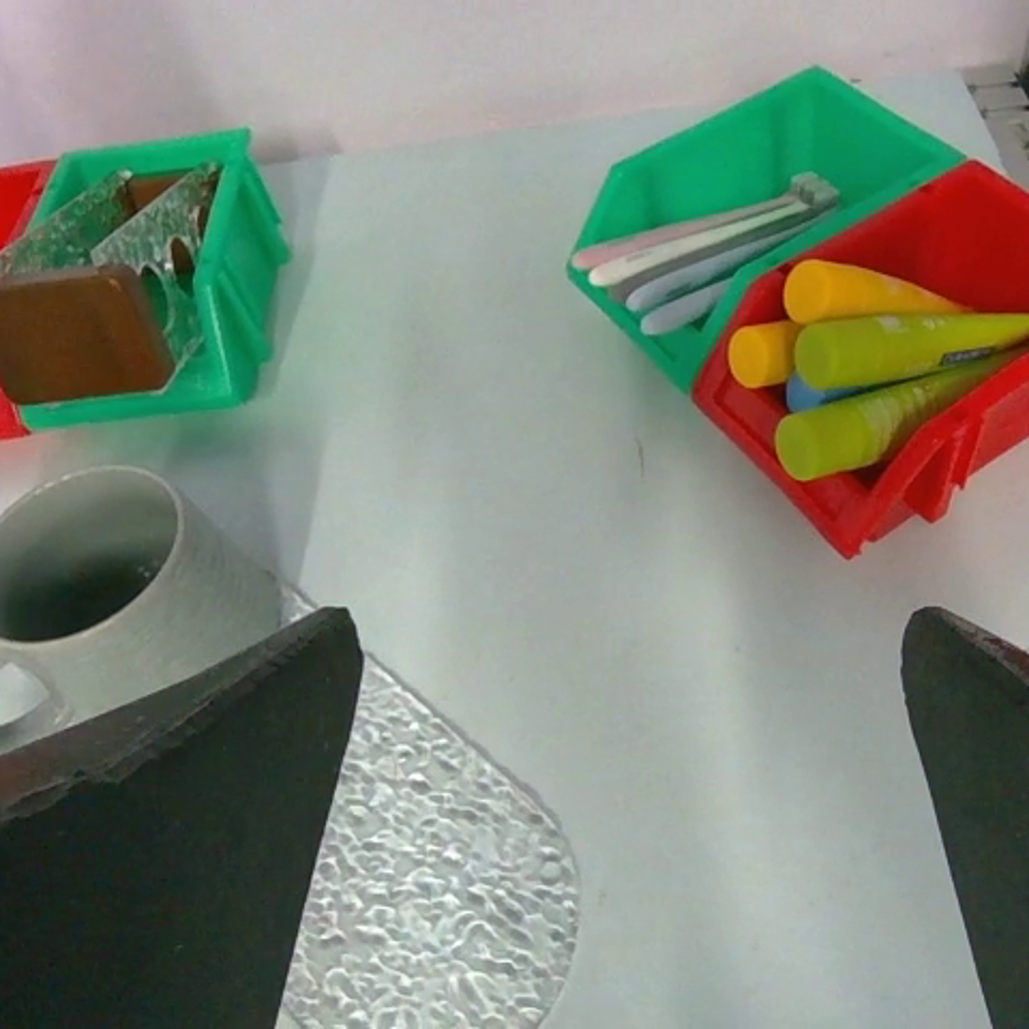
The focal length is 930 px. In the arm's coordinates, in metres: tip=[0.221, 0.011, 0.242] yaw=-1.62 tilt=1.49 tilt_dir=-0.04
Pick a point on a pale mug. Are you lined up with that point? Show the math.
Pale mug: pixel (56, 609)
Going straight down, the gripper lands at: (724, 923)
Error right in the image ≈ -0.294 m
Error up in the image ≈ 0.132 m
Image right, in the arm's axes = (cos(yaw), sin(yaw)) = (cos(-1.62), sin(-1.62)) = (-0.049, -0.999)
Image up, in the arm's axes = (-sin(yaw), cos(yaw)) = (0.999, -0.049)
Move = error right · image right + error up · image up = -0.294 · (-0.049, -0.999) + 0.132 · (0.999, -0.049) = (0.146, 0.287) m
Goal = tip + move = (0.221, 0.011) + (0.146, 0.287) = (0.367, 0.298) m
Length of the move = √(0.146² + 0.287²) = 0.322 m
Lined up (within 0.02 m)? 0.322 ≥ 0.02, so no
